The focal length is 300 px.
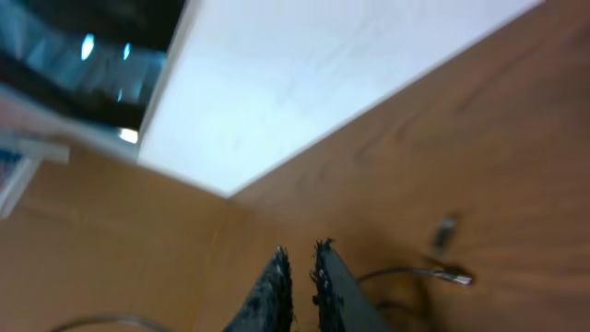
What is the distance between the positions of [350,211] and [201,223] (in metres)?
0.708

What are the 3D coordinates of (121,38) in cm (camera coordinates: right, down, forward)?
(-37.7, -27.8, 65.3)

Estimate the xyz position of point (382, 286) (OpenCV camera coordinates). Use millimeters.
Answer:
(122, 165, 404)

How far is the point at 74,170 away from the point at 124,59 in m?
0.432

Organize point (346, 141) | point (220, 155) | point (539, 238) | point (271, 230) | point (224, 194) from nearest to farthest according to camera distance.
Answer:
point (539, 238), point (346, 141), point (271, 230), point (220, 155), point (224, 194)

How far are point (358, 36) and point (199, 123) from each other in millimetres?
454

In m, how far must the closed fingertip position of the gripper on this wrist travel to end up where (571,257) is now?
0.292

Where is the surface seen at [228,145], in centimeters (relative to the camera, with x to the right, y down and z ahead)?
(-17.4, -5.2, 81.4)

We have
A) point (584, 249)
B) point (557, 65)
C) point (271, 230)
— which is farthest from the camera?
point (271, 230)

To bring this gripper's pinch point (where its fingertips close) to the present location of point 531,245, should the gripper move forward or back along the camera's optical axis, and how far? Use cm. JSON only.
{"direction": "forward", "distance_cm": 18.7}

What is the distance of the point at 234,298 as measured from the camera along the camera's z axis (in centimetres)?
76.5

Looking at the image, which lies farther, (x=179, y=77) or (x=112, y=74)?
(x=112, y=74)

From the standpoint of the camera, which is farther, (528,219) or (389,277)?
(389,277)

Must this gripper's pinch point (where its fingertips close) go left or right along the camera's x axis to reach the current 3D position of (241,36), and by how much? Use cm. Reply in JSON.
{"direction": "left", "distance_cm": 8.4}

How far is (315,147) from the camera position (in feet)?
2.358

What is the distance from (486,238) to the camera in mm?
318

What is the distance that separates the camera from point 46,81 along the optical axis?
819mm

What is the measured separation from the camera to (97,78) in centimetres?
77.8

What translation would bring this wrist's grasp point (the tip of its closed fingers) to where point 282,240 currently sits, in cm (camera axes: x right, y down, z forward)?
(-2.2, 13.6, 58.3)

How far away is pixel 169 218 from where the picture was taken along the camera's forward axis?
1.015 metres

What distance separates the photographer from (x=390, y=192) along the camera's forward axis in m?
0.460

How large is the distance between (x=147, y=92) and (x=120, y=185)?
1.194ft

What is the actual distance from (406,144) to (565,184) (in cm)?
21.4

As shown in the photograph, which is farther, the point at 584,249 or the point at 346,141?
the point at 346,141

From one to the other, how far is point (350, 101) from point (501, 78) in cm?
25.7

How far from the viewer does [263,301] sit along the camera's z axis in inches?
2.58

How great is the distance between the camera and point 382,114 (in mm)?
549
